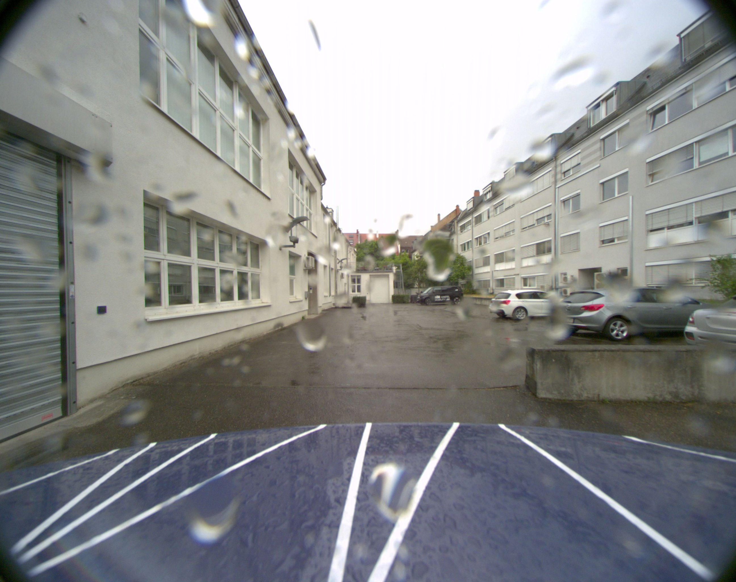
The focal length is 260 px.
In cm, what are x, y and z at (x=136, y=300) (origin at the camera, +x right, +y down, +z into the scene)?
(-371, 10, 411)

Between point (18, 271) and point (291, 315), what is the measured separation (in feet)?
26.9

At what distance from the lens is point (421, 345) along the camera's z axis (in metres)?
7.62

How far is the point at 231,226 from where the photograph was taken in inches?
263

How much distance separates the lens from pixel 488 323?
12058 millimetres

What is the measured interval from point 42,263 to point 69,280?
35cm

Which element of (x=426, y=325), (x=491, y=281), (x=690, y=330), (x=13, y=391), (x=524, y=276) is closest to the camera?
(x=13, y=391)

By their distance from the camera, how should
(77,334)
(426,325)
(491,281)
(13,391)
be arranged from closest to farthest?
1. (13,391)
2. (77,334)
3. (426,325)
4. (491,281)

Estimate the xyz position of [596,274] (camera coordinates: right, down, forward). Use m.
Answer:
(15.77, -1.31, 17.95)

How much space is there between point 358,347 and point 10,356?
5.80 meters

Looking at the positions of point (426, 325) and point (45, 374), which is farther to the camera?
point (426, 325)

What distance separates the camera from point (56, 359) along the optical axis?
3080mm

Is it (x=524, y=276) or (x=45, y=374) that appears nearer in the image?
(x=45, y=374)

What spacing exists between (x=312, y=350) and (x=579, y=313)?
25.5 feet

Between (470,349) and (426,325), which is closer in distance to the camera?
(470,349)

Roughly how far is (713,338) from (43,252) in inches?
430

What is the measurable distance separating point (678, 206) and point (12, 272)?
77.5 feet

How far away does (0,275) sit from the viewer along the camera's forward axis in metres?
2.65

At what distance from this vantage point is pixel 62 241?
3.16 m

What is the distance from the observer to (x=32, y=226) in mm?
2916

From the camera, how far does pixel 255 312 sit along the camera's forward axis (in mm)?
7927

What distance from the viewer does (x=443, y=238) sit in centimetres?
4570

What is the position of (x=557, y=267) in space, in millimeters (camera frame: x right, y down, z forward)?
(16150, -2251, 22153)
